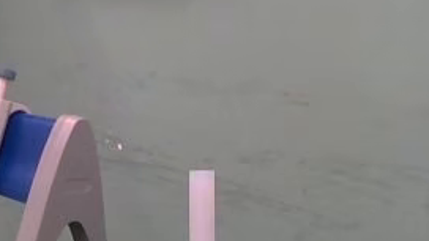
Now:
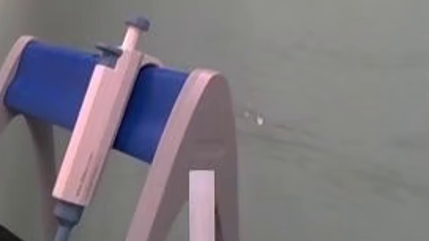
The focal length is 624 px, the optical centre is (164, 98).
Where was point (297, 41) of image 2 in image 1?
[149, 72]
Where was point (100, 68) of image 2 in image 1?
out of view
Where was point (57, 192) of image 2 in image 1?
out of view
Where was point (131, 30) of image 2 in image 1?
out of view
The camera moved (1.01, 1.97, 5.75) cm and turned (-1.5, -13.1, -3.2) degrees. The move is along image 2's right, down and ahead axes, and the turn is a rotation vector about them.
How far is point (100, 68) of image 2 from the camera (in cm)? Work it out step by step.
In image 1: out of view, so can't triangulate
Depth ≈ 45.6 cm
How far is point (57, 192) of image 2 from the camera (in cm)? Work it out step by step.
In image 1: out of view, so can't triangulate
Depth ≈ 44.8 cm
